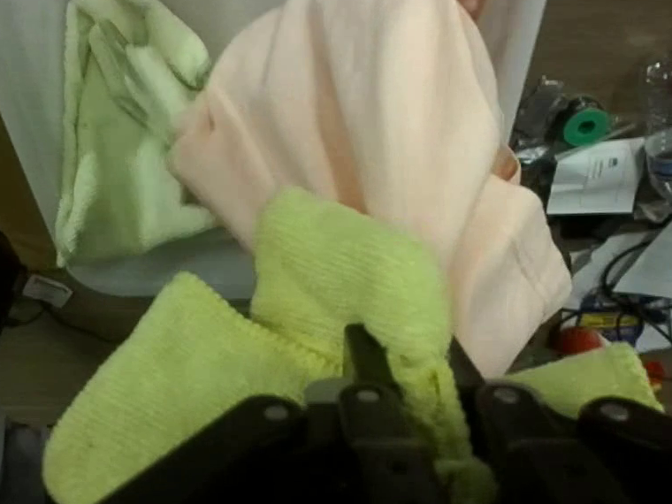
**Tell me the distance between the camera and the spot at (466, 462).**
The camera is 5.2 inches from the spot at (466, 462).

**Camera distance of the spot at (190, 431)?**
Somewhere near 5.8 inches.

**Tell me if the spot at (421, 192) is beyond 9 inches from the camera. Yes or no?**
no

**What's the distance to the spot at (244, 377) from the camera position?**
6.2 inches.

